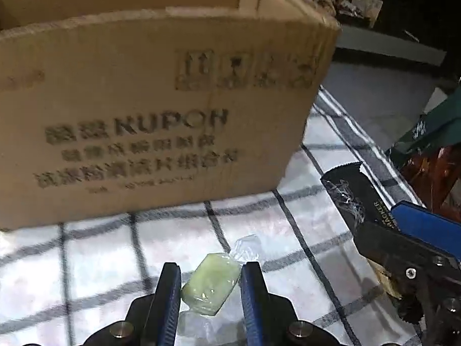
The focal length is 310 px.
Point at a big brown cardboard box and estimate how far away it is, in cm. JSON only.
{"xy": [103, 90], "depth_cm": 13.7}
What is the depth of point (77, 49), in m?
0.115
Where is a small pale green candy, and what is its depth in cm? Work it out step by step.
Position in the image: (215, 277)
Edge pixels: (193, 309), (229, 256)
Size in pixels = √((229 − 193)² + (309 − 256)²) = 64 px
Physical size ≈ 2.6 cm
Depth = focal length × physical size ÷ size in pixels = 310 × 2.6 ÷ 64 = 12.6 cm
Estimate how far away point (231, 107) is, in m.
0.170
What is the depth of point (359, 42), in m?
2.037
